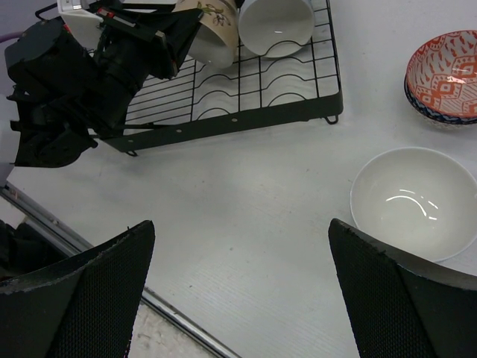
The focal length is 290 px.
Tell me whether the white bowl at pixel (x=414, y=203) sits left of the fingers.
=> no
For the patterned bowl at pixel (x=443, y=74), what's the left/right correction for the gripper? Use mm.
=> right by 253
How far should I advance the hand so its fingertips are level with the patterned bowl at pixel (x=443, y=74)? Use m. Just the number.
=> 0.259
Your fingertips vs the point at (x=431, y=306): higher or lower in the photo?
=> higher
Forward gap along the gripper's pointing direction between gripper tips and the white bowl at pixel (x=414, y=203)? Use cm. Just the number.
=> 11.9
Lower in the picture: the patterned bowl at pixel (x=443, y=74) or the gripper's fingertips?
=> the gripper's fingertips
